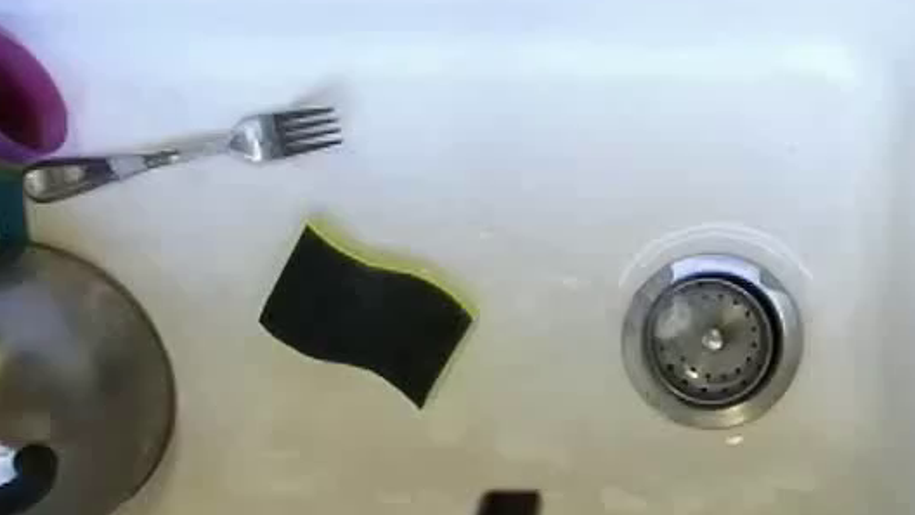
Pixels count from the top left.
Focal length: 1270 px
### When the wrist drifts right in the image from above the purple cup, is it going away from or toward the drain?
toward

### Suppose you tipped the photo onto its side so its top edge faced right. Which of the purple cup or the upright kettle would sit nearer the left edge?
the upright kettle

### Is it false that the sponge is bigger than the upright kettle in real life?
yes

### In a largest-first ranking, would it be wrong to place the sponge behind the upright kettle?
no

### Suppose the image is mirrored so that its top and bottom trade places. Is the upright kettle then on the left or right side?
left

### Which side of the photo is the drain on, left or right?
right

